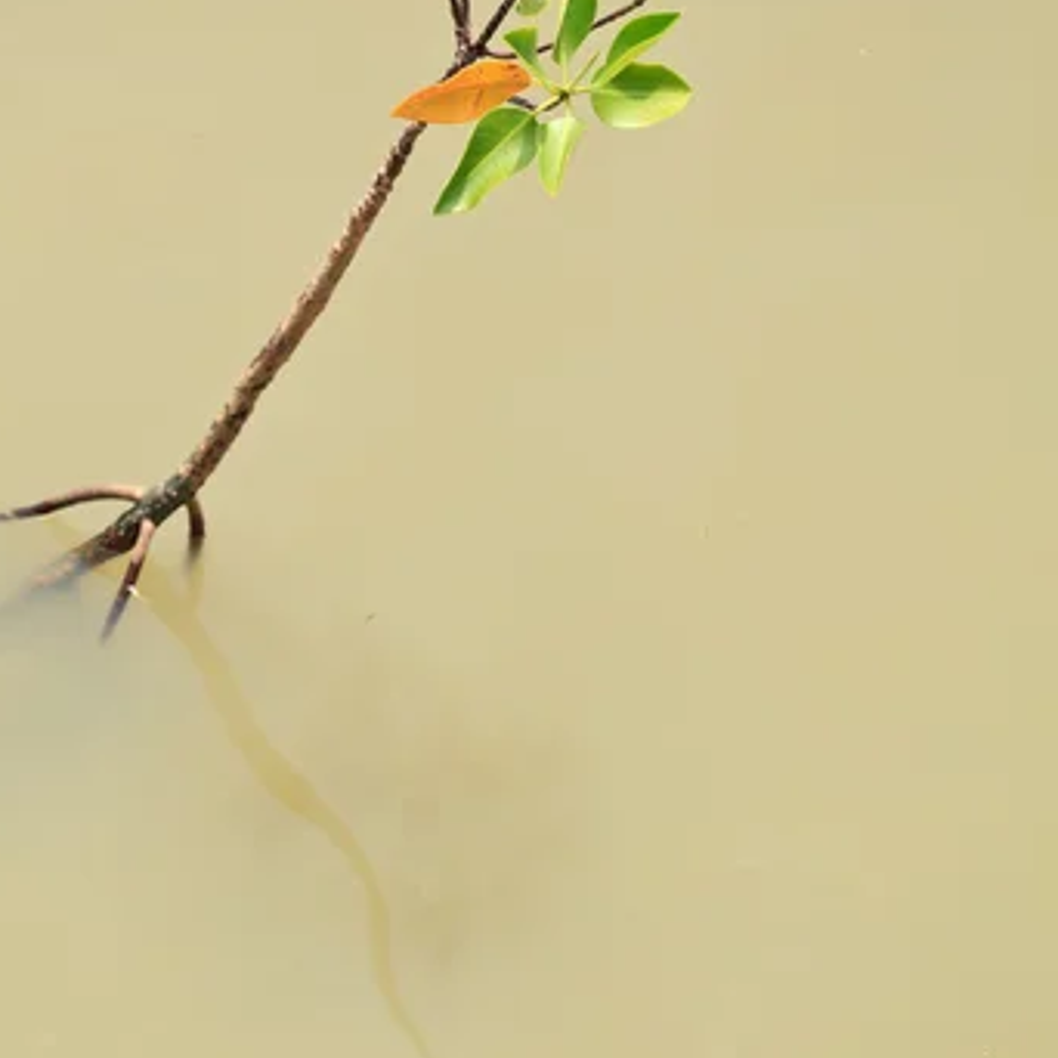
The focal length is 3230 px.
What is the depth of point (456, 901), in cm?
257.3
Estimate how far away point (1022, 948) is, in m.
2.571
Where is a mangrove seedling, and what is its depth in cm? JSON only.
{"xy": [484, 54], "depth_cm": 211.1}
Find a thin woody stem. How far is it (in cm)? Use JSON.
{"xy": [292, 326], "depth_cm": 229.9}
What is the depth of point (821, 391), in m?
2.844
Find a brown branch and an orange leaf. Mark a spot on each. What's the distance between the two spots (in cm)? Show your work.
Brown branch: pixel (224, 422), depth ≈ 237.2 cm
Orange leaf: pixel (465, 94), depth ≈ 203.5 cm
Offset across the image ≈ 25.9 cm
Depth offset = 237.2 − 203.5 = 33.7 cm
Total distance = √(offset across the image² + depth offset²) = √(25.9² + 33.7²) = 42.5 cm
